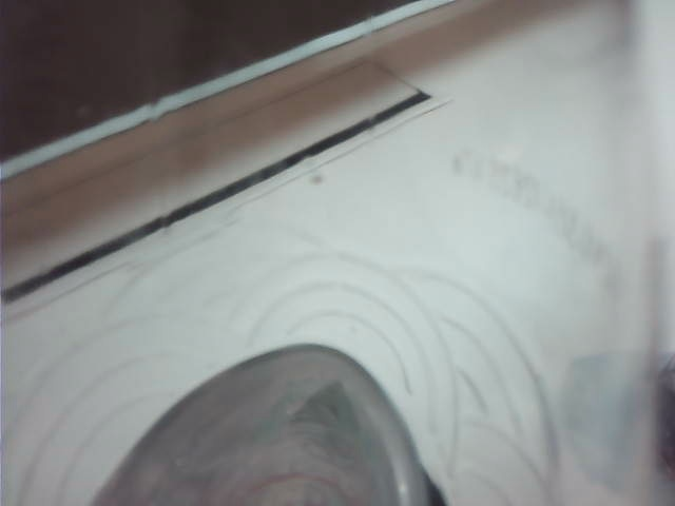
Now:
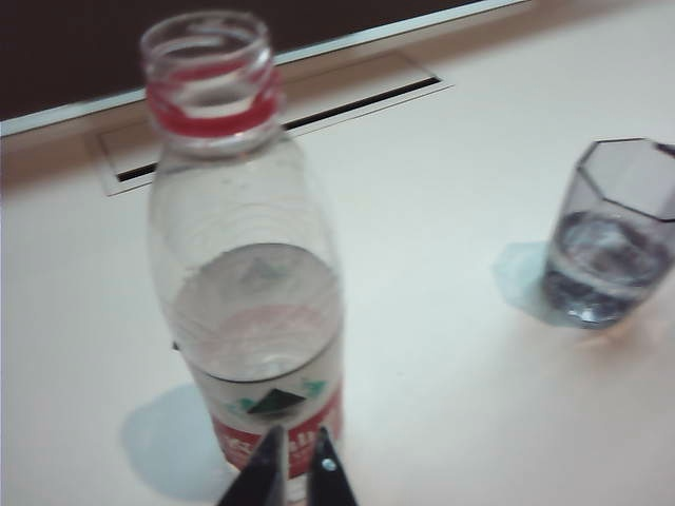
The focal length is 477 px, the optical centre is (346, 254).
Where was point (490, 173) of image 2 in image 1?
[522, 237]
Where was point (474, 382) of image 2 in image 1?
out of view
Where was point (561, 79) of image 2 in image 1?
[587, 79]
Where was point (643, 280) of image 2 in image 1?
out of view
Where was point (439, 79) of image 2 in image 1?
[428, 95]
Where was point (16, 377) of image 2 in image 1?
out of view
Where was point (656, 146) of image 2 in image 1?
out of view
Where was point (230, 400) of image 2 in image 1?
out of view
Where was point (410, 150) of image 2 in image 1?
[406, 208]
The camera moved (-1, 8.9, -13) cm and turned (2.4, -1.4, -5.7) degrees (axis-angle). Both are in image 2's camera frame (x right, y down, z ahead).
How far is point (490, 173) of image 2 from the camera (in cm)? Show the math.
Same point in image 1: (522, 237)
Lens distortion: small
With the camera's turn undone = (522, 237) rotated by (-2.4, 1.4, 5.7) degrees = (535, 275)
Disparity in y = 275 - 173 = 102 px
Pixels from centre = 275 - 254 = 21 px
Depth = (focal length * move down - pixels from centre * move ahead) / disparity = (477 * 8.9 - 21 * (-13)) / 102 = (4245.3 - (-273)) / 102 = 4518.3 / 102 = 44.3 cm
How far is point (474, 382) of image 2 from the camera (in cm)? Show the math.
Same point in image 1: out of view, so can't triangulate
Estimated depth ≈ 29.6 cm
